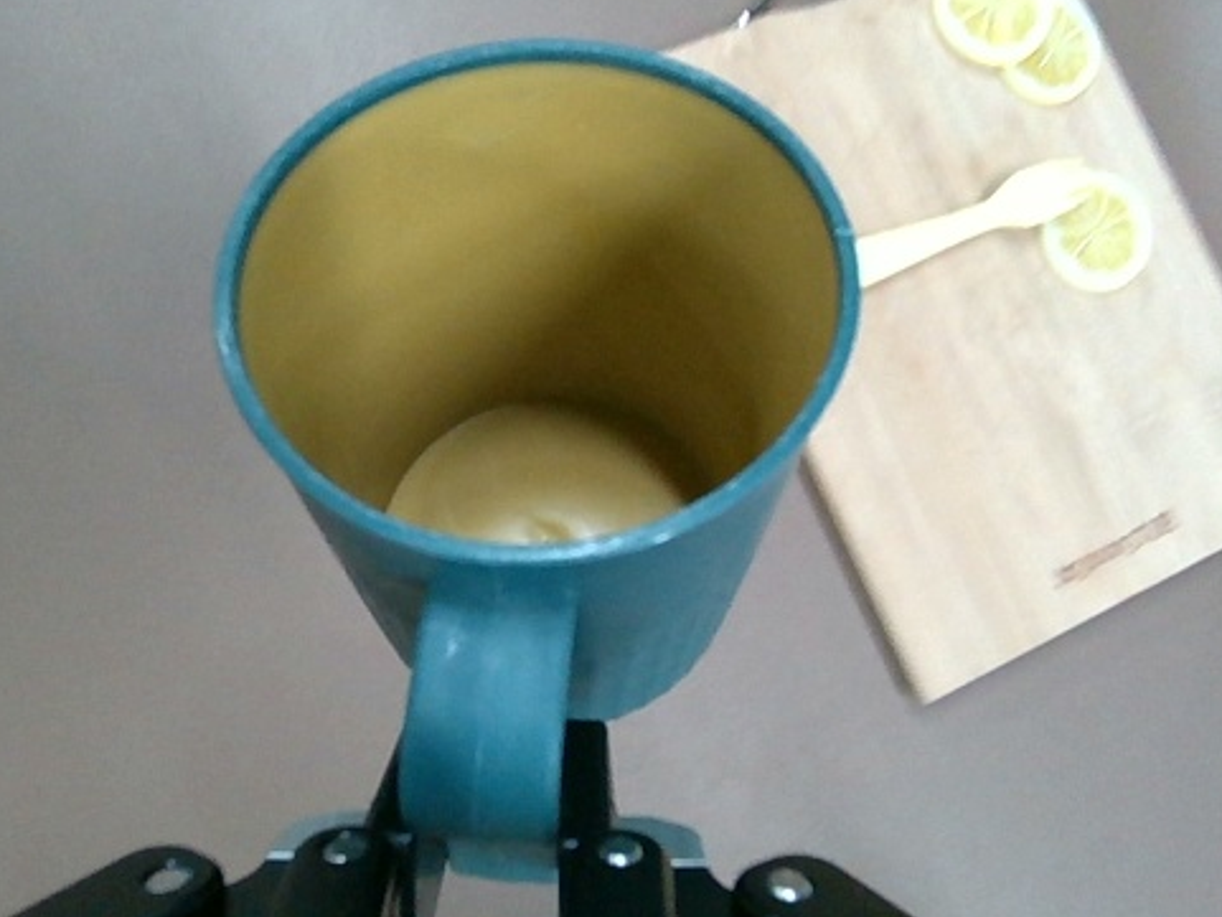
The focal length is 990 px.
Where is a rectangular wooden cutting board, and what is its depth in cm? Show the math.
Pixel: (1035, 445)
Edges: (828, 2), (1124, 598)
Size in pixels = sqrt((1124 - 828)**2 + (598 - 2)**2) = 665 px
Physical size ~ 32.4 cm
Distance = focal length * physical size / size in pixels = 990 * 32.4 / 665 = 48.2 cm
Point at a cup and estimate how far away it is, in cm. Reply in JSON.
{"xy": [539, 285], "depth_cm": 18.3}
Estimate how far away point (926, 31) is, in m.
0.488
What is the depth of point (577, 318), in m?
0.191
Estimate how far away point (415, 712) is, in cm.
11.1
